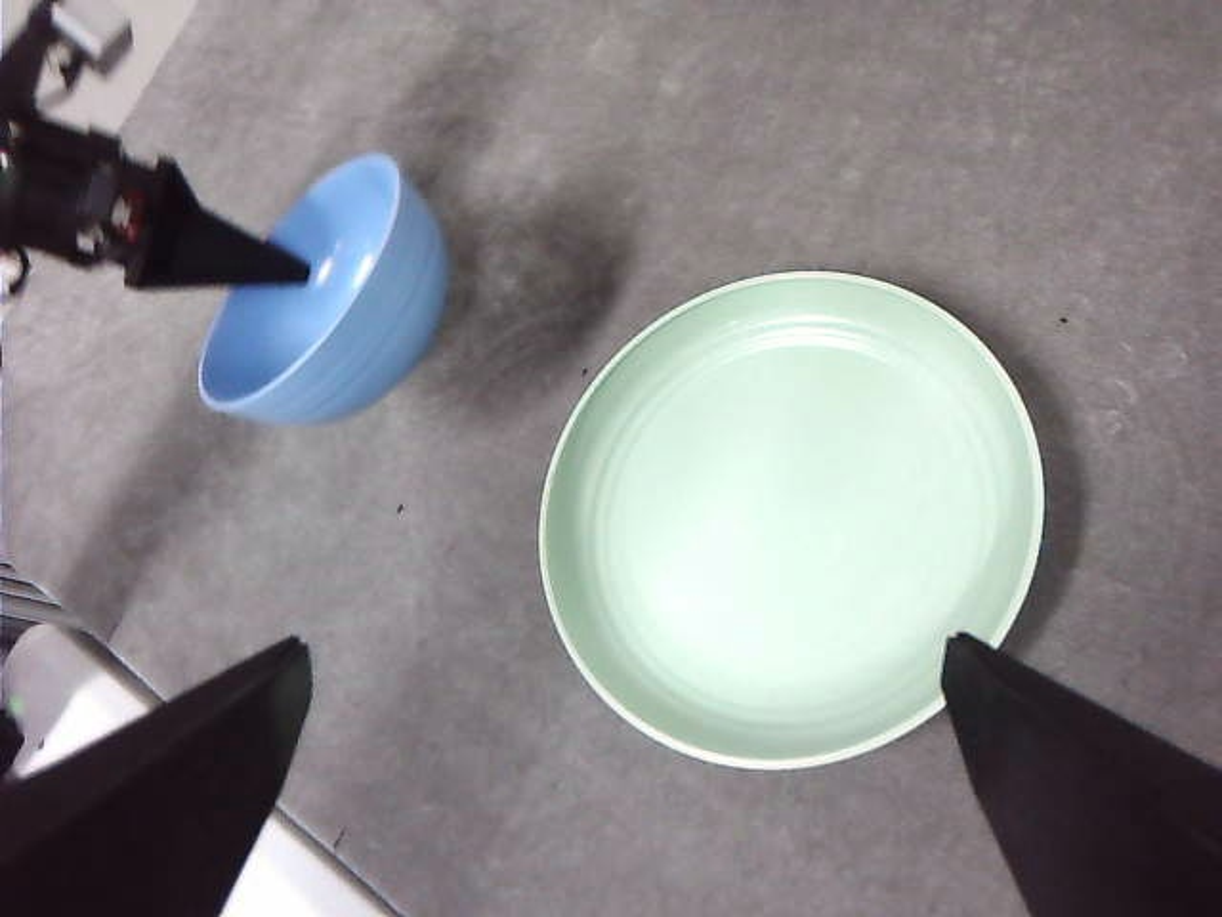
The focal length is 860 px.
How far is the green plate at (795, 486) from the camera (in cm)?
32.5
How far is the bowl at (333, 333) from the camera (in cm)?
35.3
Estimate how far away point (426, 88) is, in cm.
55.8
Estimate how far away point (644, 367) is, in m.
0.390
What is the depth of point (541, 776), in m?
0.365
